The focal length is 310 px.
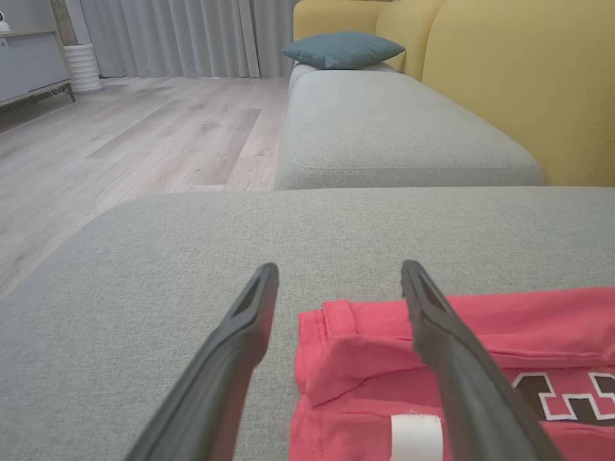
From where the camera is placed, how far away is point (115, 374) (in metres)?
0.214

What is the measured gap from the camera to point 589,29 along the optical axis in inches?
21.28

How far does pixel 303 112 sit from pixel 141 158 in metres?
1.026

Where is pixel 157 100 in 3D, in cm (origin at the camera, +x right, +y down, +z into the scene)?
(-115.4, -100.2, 254.7)

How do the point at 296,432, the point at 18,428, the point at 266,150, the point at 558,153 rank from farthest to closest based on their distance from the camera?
the point at 266,150
the point at 558,153
the point at 18,428
the point at 296,432

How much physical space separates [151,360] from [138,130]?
2036mm

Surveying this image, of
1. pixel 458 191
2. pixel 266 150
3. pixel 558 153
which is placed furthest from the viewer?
pixel 266 150

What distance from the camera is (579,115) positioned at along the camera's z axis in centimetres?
56.0

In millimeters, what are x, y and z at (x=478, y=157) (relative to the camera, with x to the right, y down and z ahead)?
(344, -149, 602)

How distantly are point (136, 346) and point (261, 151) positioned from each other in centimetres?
144.8

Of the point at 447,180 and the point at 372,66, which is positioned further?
the point at 372,66

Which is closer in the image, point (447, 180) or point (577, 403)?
point (577, 403)

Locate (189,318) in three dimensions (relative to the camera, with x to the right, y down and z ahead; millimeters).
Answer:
(-91, 69, 249)

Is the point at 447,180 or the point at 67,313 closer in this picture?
the point at 67,313

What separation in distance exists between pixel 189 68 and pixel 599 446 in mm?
4009

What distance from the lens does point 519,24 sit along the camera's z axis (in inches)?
29.65

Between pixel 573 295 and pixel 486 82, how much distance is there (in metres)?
0.891

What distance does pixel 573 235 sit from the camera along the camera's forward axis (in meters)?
0.305

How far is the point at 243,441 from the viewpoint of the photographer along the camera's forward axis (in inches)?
6.66

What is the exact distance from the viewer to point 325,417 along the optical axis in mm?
162

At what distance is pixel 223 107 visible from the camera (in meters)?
2.350

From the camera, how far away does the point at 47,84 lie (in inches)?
91.36

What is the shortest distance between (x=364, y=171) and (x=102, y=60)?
12.979 feet
